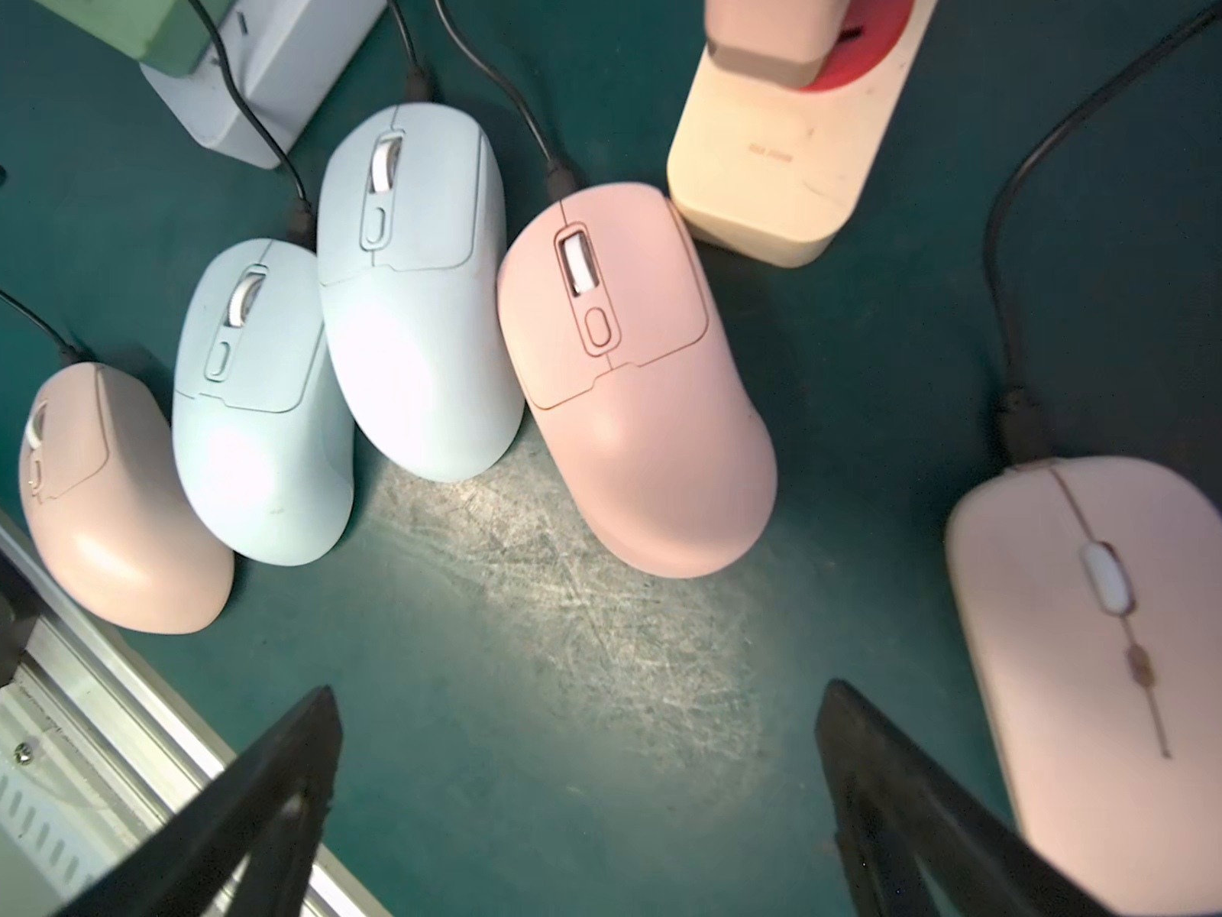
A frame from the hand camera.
To help a person at the camera spot the pale pink plastic wireless mouse @ (655, 434), should I tell them it's right or left of the white mouse @ (263, 422)?
Right
Of the white mouse @ (263, 422) or the pale pink plastic wireless mouse @ (655, 434), which would a left-moving sweep hit last?
The white mouse
